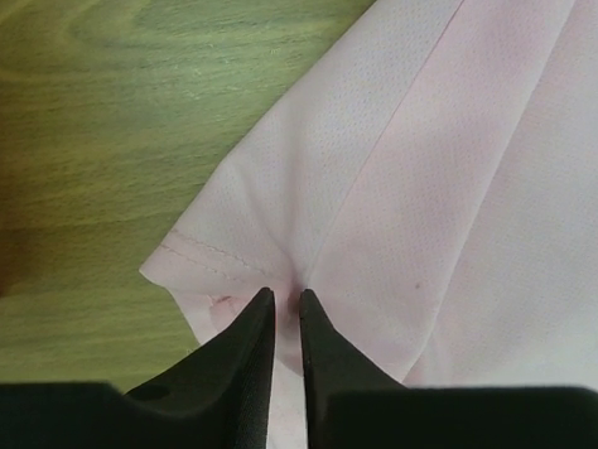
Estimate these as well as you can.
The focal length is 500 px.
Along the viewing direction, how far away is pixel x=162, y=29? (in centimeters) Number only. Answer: 16.1
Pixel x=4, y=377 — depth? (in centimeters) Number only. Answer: 21.6
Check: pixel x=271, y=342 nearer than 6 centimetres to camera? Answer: nope
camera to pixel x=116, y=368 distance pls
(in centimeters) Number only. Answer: 20.6
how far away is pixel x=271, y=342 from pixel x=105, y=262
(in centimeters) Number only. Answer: 9.3
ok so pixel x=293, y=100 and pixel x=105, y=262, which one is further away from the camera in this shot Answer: pixel x=105, y=262
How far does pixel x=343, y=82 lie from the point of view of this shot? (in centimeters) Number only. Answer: 15.0
